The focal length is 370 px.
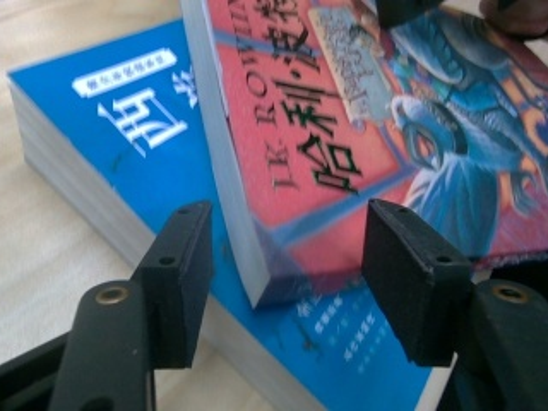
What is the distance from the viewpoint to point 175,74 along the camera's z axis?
150mm

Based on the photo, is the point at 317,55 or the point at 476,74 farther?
the point at 476,74

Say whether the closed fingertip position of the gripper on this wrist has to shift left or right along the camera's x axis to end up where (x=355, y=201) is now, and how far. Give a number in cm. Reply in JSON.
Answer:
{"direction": "right", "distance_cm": 2.5}

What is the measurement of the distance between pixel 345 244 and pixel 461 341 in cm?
5.3

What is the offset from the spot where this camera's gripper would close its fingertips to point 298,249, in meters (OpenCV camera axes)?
(0.004, 0.006, 0.000)

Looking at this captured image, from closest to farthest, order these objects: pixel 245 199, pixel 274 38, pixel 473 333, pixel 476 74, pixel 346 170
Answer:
pixel 473 333 → pixel 245 199 → pixel 346 170 → pixel 274 38 → pixel 476 74

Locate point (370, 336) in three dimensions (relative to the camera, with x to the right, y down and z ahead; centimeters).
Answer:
(3.3, 4.5, 12.8)

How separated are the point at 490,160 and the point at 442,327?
128 mm

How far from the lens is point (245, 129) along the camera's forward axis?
128 mm

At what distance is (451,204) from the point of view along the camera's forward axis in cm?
14.9

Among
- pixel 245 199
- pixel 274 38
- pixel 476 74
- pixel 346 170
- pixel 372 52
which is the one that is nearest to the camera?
pixel 245 199

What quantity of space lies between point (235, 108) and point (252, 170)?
0.083ft

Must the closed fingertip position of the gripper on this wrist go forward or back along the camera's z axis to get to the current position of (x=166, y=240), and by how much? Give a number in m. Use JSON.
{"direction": "back", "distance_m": 0.035}

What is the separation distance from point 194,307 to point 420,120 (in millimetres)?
137

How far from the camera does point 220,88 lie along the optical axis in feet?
0.44

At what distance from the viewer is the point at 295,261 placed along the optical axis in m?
0.11

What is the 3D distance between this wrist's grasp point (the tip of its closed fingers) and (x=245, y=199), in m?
0.01

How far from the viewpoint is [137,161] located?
0.13 meters

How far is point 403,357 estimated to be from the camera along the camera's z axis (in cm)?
12.9

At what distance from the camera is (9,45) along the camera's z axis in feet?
0.56

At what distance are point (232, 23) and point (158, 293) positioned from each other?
0.12m

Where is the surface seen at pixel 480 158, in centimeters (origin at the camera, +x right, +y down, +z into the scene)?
(9.2, -2.1, 17.1)

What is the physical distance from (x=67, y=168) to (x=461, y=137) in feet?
0.55

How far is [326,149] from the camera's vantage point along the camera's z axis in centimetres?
13.9

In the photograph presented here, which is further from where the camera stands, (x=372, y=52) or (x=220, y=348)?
(x=372, y=52)

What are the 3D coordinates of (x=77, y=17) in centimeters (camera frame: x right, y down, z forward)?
(-10.7, -10.3, 19.6)

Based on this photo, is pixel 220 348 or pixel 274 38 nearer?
pixel 220 348
